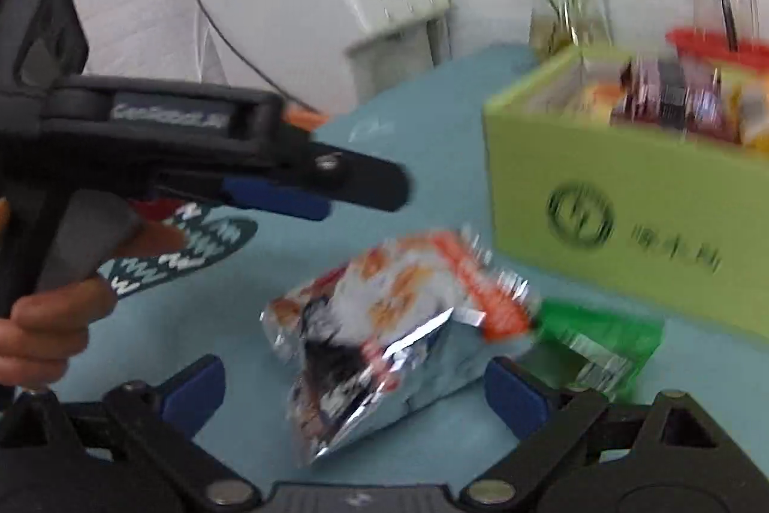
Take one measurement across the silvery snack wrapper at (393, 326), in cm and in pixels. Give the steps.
Real size: about 7.0 cm
Endpoints: (358, 257), (432, 402)
Apparent size = sqrt((432 - 358)^2 + (402 - 257)^2) = 163 px
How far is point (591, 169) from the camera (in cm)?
18.0
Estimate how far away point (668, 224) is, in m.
0.165
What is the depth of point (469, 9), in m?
0.689
